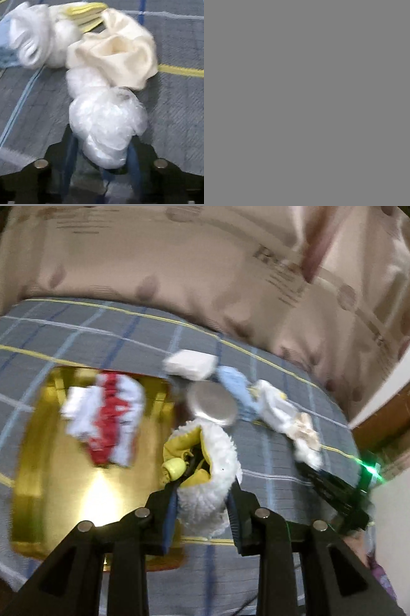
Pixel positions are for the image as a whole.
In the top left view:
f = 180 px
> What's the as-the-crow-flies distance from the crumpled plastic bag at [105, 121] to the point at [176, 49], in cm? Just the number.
12
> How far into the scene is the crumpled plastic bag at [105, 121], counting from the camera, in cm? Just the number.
10
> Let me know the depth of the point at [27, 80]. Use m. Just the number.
0.19
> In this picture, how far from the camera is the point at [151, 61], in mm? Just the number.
135
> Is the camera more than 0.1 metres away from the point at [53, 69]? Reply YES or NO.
YES
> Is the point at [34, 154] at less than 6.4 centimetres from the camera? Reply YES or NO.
NO
